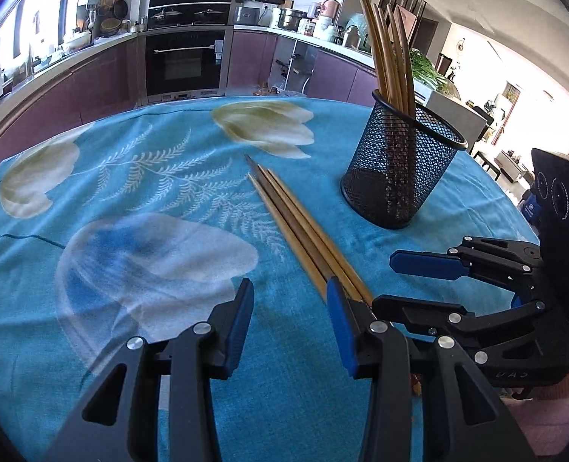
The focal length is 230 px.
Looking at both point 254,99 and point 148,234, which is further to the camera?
point 254,99

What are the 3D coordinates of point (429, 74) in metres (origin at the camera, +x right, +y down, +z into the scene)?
(0.538, -0.578, 0.588)

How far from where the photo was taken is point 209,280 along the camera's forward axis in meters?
0.13

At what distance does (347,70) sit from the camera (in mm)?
899

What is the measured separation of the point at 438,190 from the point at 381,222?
14.7 cm

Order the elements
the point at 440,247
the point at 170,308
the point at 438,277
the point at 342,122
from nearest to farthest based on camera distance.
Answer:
the point at 170,308 < the point at 438,277 < the point at 440,247 < the point at 342,122

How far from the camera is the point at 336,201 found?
0.20 metres

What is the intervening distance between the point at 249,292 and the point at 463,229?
25.2 centimetres

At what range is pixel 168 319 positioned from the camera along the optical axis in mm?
110

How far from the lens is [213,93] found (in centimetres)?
197.7

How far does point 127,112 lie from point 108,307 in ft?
0.78

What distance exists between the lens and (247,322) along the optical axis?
10.0 cm

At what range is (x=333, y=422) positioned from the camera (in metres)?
0.09

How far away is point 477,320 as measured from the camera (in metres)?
0.08

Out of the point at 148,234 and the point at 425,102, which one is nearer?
the point at 148,234

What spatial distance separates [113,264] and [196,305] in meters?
0.06

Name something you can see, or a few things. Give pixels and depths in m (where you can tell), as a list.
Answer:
- black mesh holder (401, 170)
- oven (185, 64): 1.618 m
- blue flowered tablecloth (136, 192): 0.158 m

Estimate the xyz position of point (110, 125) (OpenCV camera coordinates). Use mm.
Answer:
(-202, -119, 191)
